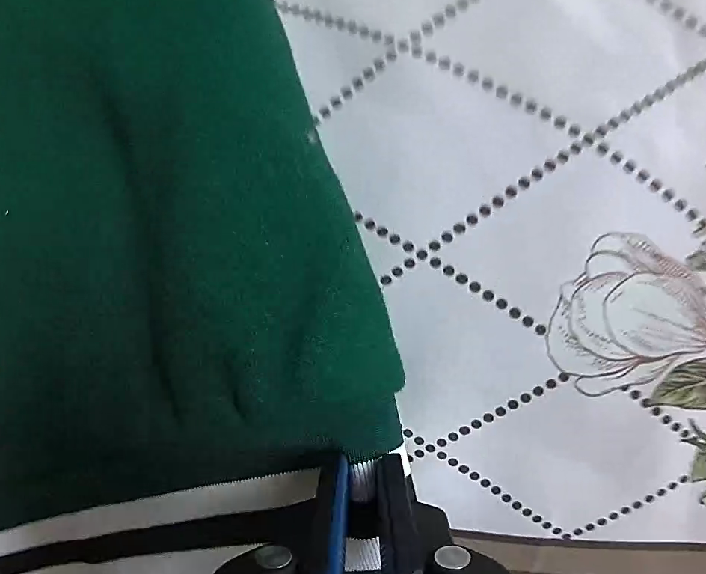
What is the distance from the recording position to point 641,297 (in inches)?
3.89

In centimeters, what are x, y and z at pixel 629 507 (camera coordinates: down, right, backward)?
(6.2, 8.2, -10.8)

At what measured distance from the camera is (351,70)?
0.370 feet

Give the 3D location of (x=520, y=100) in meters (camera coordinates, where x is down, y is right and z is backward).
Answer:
(-0.046, 0.039, -0.101)

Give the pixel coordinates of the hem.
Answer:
(140, 533)

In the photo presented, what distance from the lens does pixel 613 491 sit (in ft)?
0.356

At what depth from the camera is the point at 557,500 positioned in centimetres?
11.5

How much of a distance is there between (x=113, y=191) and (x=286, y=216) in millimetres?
55

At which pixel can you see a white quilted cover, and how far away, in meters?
(627,64), 0.089 meters

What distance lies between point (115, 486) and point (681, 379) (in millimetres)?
170

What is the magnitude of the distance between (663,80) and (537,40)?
0.033 metres

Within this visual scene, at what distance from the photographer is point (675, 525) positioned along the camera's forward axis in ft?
0.338

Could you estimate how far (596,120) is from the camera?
95 mm

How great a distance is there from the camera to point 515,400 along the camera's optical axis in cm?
11.4

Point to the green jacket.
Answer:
(96, 174)

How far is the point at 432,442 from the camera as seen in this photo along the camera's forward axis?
0.124 m
